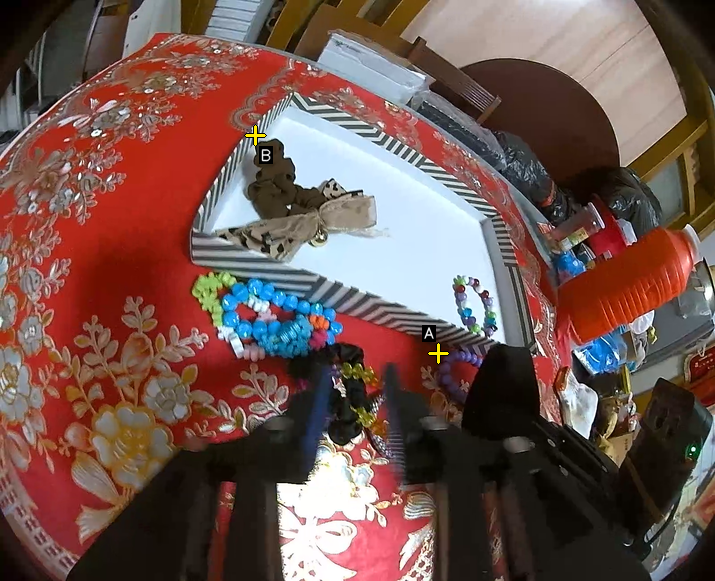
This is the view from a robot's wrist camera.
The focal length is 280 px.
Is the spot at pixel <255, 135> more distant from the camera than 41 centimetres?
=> Nope
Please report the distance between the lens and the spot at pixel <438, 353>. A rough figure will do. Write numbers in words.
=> Twenty-three centimetres
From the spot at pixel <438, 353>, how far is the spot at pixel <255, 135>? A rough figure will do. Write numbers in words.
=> Twenty-four centimetres
